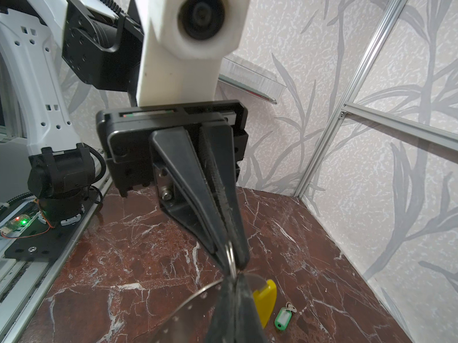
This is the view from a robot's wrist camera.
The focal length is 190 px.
- distance gripper fingertips→the green tag located at 284,316 (inches)?
- 14.3in
